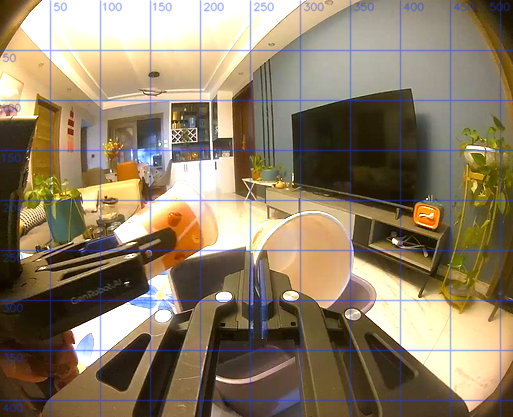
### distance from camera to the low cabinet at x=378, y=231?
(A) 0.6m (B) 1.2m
B

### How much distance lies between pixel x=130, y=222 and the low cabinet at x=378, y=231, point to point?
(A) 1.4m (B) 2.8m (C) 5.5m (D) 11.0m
A

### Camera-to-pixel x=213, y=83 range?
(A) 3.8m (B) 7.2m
A

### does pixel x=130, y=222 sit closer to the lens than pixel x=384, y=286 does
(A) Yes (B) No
A

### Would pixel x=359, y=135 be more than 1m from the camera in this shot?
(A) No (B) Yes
B

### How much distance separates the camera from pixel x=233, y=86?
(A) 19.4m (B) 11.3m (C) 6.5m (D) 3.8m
D

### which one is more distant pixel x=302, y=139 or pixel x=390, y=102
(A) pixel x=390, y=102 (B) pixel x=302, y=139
B

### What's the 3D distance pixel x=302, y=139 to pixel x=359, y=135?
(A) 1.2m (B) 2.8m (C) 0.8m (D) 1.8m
C

